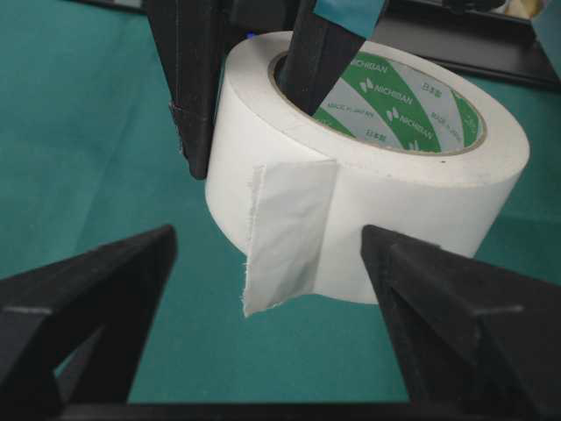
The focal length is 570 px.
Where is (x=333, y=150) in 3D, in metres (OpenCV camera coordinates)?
(0.014, -0.017, 0.141)

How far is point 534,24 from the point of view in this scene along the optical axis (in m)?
0.738

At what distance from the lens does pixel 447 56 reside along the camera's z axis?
0.657 meters

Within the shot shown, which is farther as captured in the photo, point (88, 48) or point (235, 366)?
point (88, 48)

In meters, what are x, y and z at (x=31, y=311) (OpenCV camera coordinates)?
(-0.036, 0.014, 0.085)

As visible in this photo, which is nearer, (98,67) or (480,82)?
(98,67)

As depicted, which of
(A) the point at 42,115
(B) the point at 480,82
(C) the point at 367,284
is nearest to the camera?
(C) the point at 367,284

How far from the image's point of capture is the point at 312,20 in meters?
0.154

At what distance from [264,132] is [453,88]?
0.087m

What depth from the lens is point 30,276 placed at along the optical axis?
0.332ft

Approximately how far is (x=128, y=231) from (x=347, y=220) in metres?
0.266

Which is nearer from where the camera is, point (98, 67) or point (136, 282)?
point (136, 282)

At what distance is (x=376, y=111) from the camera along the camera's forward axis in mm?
220

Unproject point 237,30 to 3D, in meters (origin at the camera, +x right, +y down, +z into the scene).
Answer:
(-0.041, -0.195, 0.588)

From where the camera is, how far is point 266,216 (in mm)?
137

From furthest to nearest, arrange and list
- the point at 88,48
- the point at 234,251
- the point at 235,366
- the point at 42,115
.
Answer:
the point at 88,48
the point at 42,115
the point at 234,251
the point at 235,366

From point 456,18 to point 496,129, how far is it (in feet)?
2.030

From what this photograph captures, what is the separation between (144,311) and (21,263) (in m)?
0.246

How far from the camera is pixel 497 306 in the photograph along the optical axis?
86 mm

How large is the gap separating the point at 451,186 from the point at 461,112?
64 millimetres

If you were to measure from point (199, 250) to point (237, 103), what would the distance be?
24.1 centimetres

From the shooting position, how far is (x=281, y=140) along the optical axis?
14.3cm

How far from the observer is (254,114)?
0.486 ft
